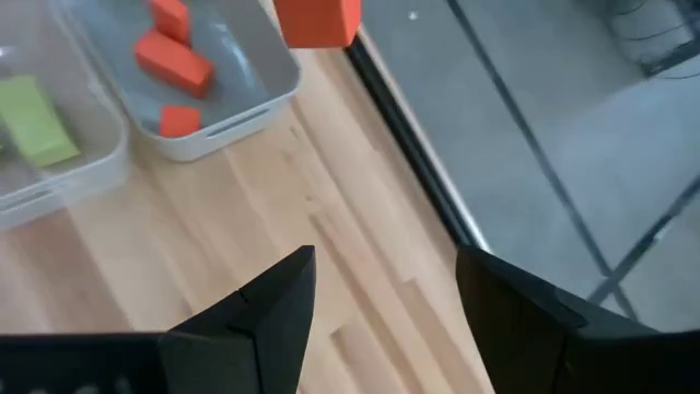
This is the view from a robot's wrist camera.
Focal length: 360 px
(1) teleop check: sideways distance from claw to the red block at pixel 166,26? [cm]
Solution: 18.3 cm to the left
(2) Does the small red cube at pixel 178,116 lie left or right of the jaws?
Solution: left
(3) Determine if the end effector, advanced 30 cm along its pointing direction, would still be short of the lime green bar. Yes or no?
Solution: no
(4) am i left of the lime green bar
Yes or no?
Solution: no
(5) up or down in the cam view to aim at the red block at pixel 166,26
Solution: up
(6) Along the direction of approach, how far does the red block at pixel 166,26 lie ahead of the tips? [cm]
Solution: ~25.5 cm
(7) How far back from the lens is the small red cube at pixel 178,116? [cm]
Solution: ~32.9 cm
